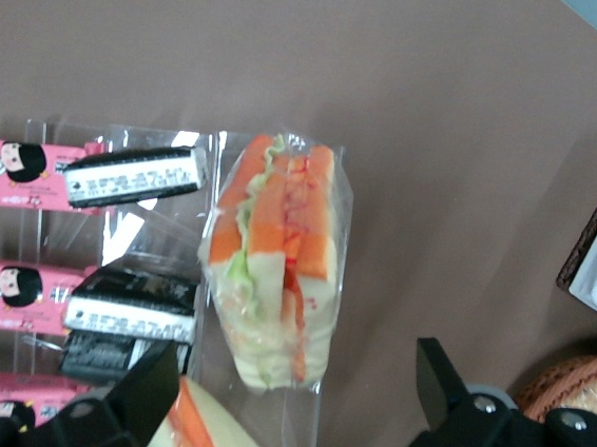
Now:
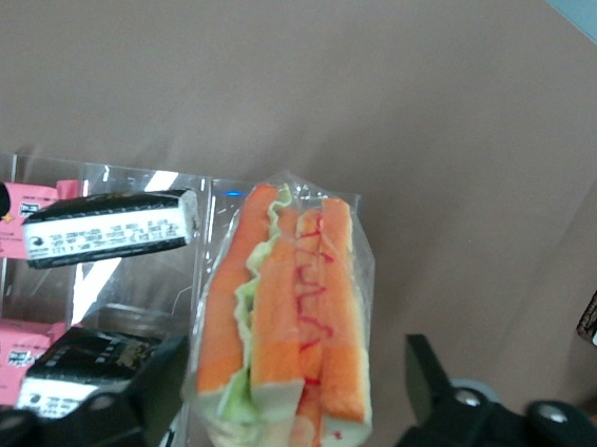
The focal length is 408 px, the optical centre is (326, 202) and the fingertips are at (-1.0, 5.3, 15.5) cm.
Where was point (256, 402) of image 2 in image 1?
[252, 275]
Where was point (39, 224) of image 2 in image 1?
[77, 170]
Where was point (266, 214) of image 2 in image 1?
[263, 156]
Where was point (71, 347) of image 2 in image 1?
[104, 277]
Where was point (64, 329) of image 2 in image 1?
[97, 268]
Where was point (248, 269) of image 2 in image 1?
[247, 192]
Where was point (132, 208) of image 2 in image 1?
[152, 157]
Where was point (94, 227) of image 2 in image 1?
[121, 174]
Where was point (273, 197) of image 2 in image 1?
[269, 144]
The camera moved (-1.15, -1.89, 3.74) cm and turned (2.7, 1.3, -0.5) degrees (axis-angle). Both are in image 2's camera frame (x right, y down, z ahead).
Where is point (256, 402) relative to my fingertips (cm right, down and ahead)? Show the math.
Match in image 1: (252, 275)
Lens distortion: small
Corrected for the turn = (252, 275) rotated by (-2.7, -1.3, 0.5) degrees = (241, 295)
Shift in y = 295 − 402 = -107 px
Pixels from centre = 295 − 202 = 93 px
Depth = (focal length × move down − pixels from centre × move ahead) ÷ shift = (408 × (-1.89) − 93 × 3.74) ÷ (-107) = (-771.12 − 347.82) ÷ (-107) = -1118.94 ÷ (-107) = 10.5 cm
Right of the camera = (x − centre x) × depth ÷ focal length = (256 − 326) × 10.5 ÷ 408 = -1.8 cm
Down from the camera = (y − centre y) × depth ÷ focal length = (402 − 202) × 10.5 ÷ 408 = 5.1 cm
Offset = (right, down, depth) − fingertips = (-1.8, 5.1, 10.5) − (-1.0, 5.3, 15.5) = (-0.8, -0.2, -5.0) cm
Is that point where the fingertips would close? maybe
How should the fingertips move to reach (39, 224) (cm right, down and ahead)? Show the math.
Match in image 1: (77, 170)
Lens distortion: small
Corrected for the turn = (77, 170) rotated by (-2.7, -1.3, 0.5) degrees = (65, 187)
Shift in y = 187 − 224 = -37 px
Pixels from centre = 187 − 202 = -15 px
Depth = (focal length × move down − pixels from centre × move ahead) ÷ shift = (408 × (-1.89) − (-15) × 3.74) ÷ (-37) = (-771.12 − (-56.1)) ÷ (-37) = -715.02 ÷ (-37) = 19.3 cm
Right of the camera ≈ -13.8 cm
Down from the camera ≈ 1.0 cm
Offset = (right, down, depth) − fingertips = (-13.8, 1.0, 19.3) − (-1.0, 5.3, 15.5) = (-12.8, -4.3, 3.8) cm
Is that point where the fingertips would close? no
